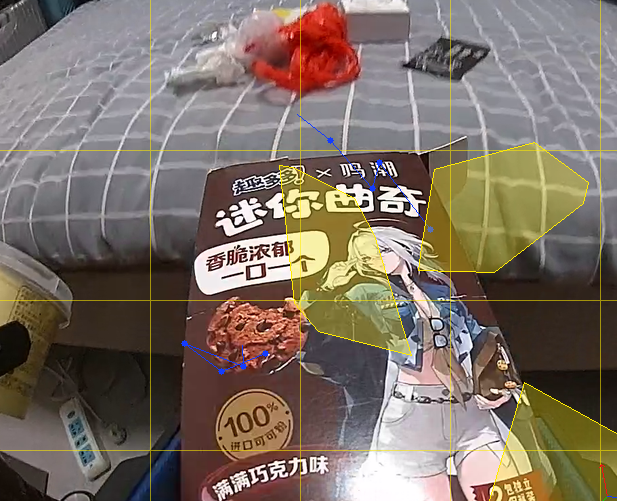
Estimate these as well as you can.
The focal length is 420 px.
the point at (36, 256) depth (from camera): 34 cm
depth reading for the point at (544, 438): 8 cm
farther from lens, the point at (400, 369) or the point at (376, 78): the point at (376, 78)
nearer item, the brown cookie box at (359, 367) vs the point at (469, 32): the brown cookie box at (359, 367)
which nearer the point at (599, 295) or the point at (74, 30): the point at (599, 295)
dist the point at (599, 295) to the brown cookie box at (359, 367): 32 cm
